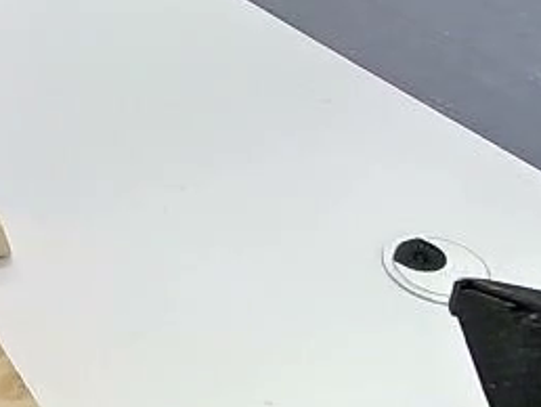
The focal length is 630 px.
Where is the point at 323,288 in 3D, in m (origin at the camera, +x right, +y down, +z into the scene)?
(0.027, 0.045, 0.344)

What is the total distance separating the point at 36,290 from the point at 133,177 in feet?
0.393

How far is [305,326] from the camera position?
1.043ft

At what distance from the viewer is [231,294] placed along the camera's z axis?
12.96 inches

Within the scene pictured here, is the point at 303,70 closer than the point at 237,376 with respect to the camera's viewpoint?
No

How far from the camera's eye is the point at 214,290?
33.0cm

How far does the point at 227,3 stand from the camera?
0.697 meters

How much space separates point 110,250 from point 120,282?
0.090 feet

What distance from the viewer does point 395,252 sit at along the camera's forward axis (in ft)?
1.235

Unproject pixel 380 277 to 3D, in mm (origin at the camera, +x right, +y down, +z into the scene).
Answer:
(57, 41, 357)

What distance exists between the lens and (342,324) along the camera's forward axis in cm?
32.3

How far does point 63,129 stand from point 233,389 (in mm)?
257

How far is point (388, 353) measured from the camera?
0.312 m

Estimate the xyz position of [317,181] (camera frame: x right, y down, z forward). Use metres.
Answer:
(0.029, -0.014, 0.431)

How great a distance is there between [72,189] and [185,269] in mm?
103

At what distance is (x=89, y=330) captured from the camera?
29.2 centimetres

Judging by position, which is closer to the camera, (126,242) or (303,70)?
(126,242)

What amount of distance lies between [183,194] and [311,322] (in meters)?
0.127

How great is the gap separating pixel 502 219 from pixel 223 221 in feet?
0.545

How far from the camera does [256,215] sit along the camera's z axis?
1.283 feet
